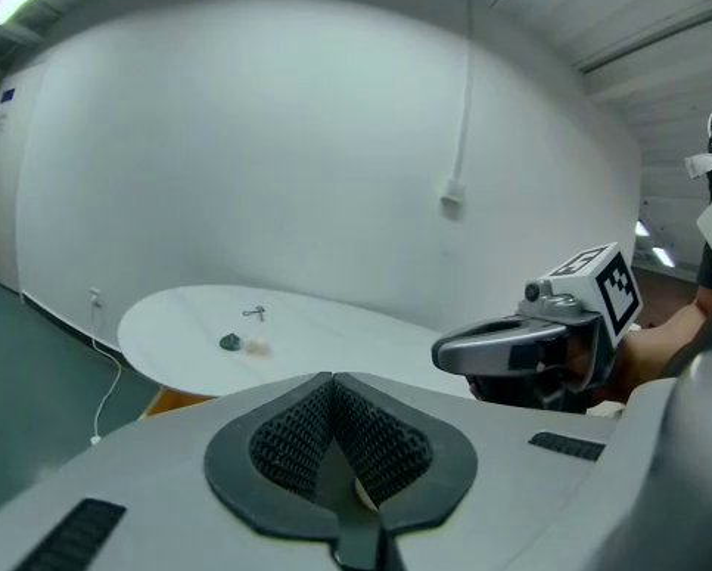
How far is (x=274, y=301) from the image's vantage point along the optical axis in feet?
2.616

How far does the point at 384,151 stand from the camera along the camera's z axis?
0.819 m

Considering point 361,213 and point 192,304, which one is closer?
point 192,304

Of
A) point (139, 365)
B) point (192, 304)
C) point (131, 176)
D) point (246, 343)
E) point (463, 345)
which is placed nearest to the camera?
point (463, 345)

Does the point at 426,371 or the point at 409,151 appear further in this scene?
the point at 409,151

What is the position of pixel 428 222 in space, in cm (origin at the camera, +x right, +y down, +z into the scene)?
(31.5, -26.8, 92.4)

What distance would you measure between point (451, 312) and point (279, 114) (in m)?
1.176

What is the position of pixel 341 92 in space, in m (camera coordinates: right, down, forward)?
(-0.040, -0.793, 0.724)

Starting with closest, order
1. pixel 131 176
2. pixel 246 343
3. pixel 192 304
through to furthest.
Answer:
pixel 246 343
pixel 192 304
pixel 131 176

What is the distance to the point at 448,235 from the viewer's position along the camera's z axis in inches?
37.40

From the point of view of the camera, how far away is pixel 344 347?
0.644 m

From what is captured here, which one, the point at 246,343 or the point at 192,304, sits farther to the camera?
the point at 192,304

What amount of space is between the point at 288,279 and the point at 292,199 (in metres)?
0.338

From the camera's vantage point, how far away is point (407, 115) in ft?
2.575

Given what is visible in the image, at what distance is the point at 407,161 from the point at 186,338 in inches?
38.69

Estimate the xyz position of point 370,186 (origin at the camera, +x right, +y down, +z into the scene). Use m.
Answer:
(0.066, -0.401, 0.856)

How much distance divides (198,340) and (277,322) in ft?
0.820

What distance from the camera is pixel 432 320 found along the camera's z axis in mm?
1056

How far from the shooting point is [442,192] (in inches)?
35.24

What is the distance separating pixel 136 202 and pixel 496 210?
1.722m

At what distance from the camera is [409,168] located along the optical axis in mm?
851

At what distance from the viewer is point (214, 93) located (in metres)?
0.641

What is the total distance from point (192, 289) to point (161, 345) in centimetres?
34.2
